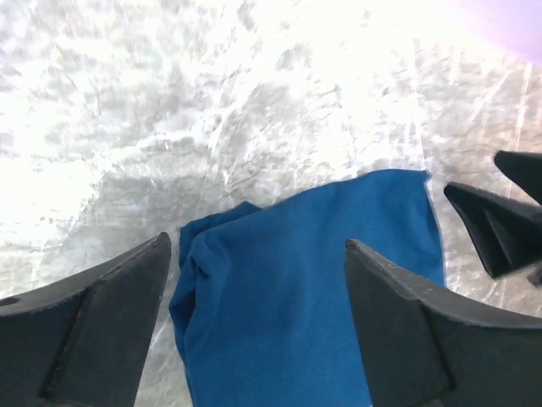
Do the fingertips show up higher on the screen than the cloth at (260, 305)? yes
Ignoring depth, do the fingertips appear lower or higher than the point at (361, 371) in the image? higher
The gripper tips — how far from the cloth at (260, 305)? 125 mm
